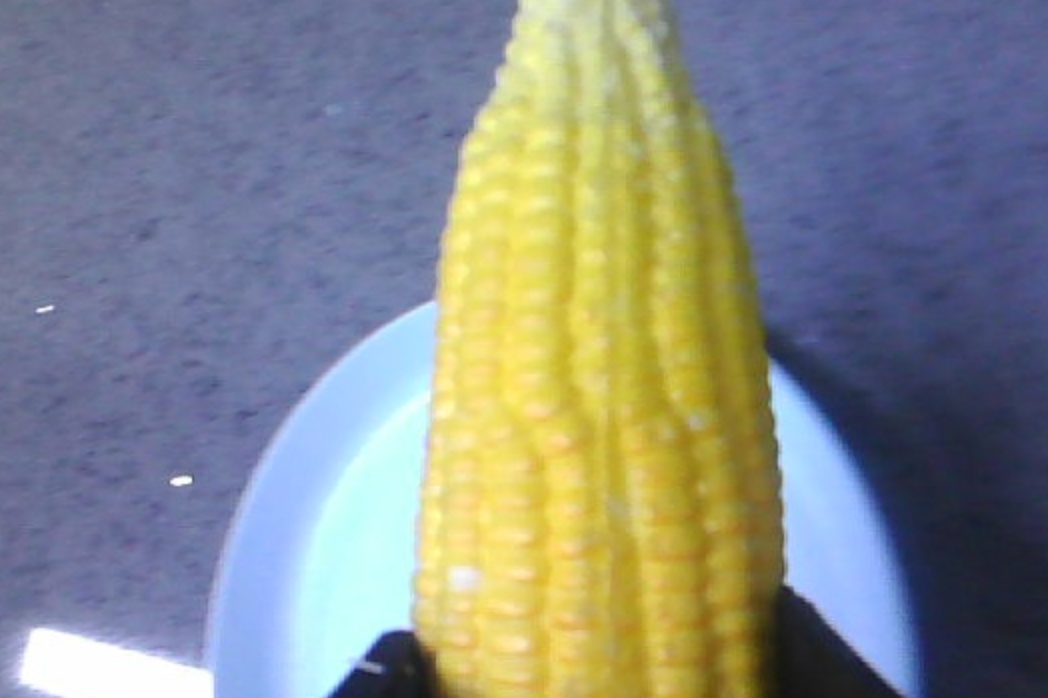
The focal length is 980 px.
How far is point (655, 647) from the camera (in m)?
0.092
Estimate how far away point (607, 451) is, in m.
0.096
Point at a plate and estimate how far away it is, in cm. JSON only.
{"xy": [321, 545], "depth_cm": 27.7}
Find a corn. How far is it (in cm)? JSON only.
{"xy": [601, 573], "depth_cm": 9.3}
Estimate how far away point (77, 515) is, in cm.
33.4
